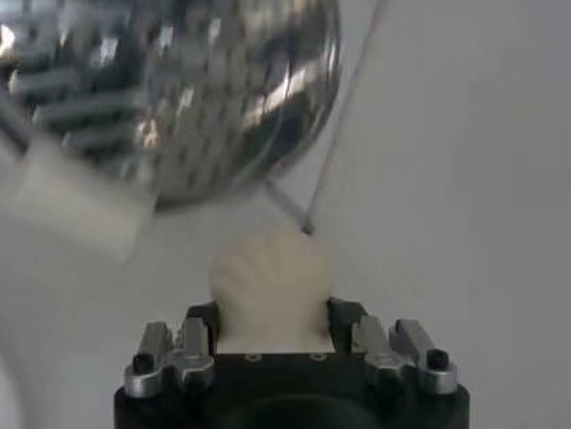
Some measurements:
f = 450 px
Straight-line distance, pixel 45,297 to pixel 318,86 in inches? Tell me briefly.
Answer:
Around 13 inches.
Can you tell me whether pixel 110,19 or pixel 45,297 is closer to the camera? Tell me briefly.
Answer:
Pixel 110,19, by the look of it.
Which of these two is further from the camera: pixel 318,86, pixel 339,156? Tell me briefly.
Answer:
I think pixel 339,156.
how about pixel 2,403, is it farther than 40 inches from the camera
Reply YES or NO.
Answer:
NO.
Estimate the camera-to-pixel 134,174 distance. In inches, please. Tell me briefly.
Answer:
About 14 inches from the camera.
